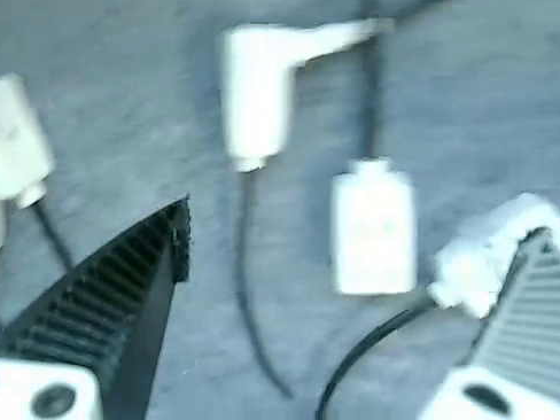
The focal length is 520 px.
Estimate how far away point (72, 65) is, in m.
0.242
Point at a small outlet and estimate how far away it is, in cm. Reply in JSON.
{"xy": [374, 254], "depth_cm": 22.1}
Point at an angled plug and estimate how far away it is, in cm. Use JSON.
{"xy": [259, 88], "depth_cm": 20.4}
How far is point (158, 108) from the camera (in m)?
0.240
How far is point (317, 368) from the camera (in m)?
0.254
